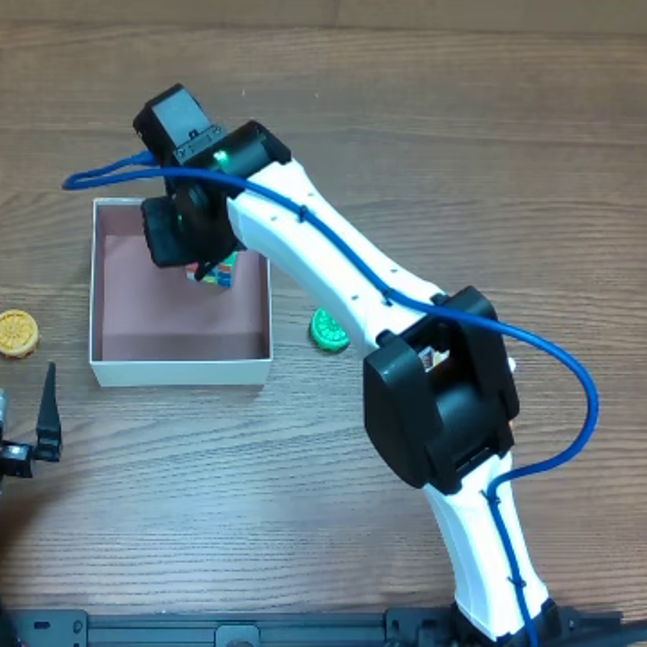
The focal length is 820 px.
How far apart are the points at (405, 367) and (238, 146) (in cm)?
23.4
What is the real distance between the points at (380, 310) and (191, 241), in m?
0.284
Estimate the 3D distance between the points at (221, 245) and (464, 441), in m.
0.346
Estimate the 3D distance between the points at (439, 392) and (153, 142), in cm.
33.2
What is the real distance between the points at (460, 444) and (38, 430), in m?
0.350
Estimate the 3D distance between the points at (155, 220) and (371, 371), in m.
0.350
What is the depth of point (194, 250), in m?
0.802
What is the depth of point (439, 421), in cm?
53.9
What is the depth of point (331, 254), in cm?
57.1
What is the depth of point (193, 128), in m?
0.694
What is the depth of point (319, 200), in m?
0.602
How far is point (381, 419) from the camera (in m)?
0.557
